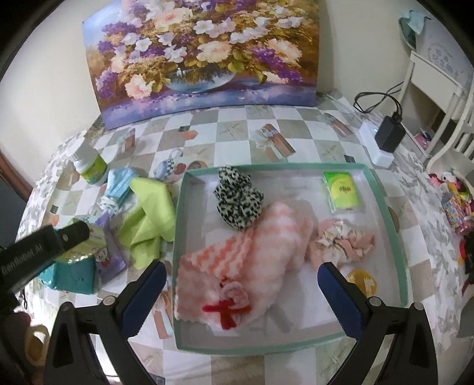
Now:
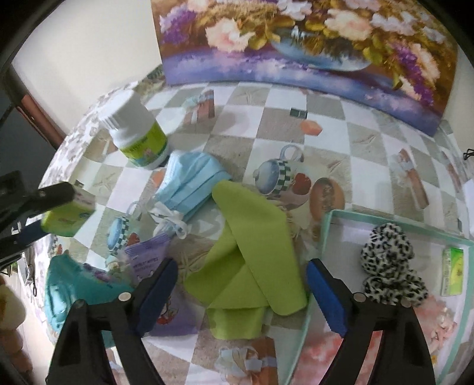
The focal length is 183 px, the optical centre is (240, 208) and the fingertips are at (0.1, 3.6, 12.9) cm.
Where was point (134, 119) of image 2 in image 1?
[86, 154]
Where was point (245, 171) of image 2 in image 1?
[149, 171]
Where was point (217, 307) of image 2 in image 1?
[133, 244]
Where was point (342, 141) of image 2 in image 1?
[211, 135]
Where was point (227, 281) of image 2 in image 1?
[138, 229]
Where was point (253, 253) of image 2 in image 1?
[150, 209]
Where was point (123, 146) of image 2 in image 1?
[82, 171]
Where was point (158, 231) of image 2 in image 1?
[103, 213]
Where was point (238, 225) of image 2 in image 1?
[142, 198]
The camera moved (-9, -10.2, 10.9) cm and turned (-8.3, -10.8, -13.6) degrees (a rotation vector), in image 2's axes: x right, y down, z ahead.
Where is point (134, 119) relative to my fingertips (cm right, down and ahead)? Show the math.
Same point in image 1: (86, 154)
Lens distortion: too large to triangulate
Estimated depth ≈ 15.3 cm
Right of the camera ≈ -11.3 cm
Down from the camera ≈ -9.5 cm
Offset = (right, down, depth) − fingertips = (-11.3, -9.5, 15.3) − (0.1, 3.6, 12.9) = (-11.4, -13.1, 2.4) cm
Would the fingertips close on that exact spot? no
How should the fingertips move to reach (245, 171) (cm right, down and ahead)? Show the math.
Same point in image 1: (149, 171)
Lens distortion: too large to triangulate
Estimated depth ≈ 20.4 cm
Right of the camera ≈ 0.6 cm
Down from the camera ≈ -4.3 cm
Offset = (right, down, depth) − fingertips = (0.6, -4.3, 20.4) − (0.1, 3.6, 12.9) = (0.5, -7.9, 7.5) cm
Would the fingertips close on that exact spot? no
